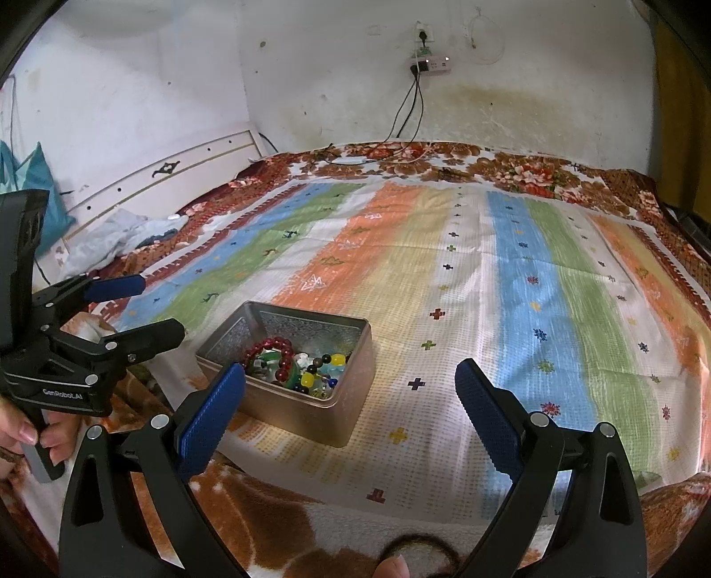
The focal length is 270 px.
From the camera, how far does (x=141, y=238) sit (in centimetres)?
64.3

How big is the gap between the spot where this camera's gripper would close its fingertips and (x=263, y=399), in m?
0.107

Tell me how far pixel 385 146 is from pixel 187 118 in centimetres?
93.0

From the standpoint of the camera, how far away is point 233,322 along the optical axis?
258mm

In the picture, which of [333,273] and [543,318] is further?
[333,273]

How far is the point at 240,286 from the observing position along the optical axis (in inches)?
16.22

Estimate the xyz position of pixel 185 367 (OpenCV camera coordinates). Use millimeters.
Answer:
(-207, 94, 280)

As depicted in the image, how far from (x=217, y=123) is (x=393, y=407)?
1.431 metres

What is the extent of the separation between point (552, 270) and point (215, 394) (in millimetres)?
484

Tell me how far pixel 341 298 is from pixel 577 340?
32.6cm

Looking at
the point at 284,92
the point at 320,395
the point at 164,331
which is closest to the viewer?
the point at 164,331

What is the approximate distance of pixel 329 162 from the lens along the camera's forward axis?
42.62 inches

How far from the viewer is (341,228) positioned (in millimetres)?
573

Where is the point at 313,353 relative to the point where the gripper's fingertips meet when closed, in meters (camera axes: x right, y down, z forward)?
(-0.044, 0.029, 0.151)

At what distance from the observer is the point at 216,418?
0.078m

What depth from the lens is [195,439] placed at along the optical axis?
63mm

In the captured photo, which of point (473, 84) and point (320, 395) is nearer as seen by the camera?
point (320, 395)

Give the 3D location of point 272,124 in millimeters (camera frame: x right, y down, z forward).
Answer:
(-445, -895, 1228)

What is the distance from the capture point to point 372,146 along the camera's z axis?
3.635 feet

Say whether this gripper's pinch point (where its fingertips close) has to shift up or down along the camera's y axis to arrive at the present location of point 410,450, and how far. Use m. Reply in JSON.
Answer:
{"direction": "down", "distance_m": 0.090}

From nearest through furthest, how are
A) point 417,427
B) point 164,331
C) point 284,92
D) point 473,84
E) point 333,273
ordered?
point 164,331, point 417,427, point 333,273, point 473,84, point 284,92

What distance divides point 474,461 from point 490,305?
0.214m

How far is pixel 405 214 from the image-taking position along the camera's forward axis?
60.3 centimetres

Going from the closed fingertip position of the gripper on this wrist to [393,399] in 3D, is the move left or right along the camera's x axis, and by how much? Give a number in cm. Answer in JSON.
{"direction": "right", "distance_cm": 3.4}

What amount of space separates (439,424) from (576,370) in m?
0.179

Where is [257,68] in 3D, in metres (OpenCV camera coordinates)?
(-0.519, -1.189, 1.026)

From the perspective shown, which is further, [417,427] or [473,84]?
[473,84]
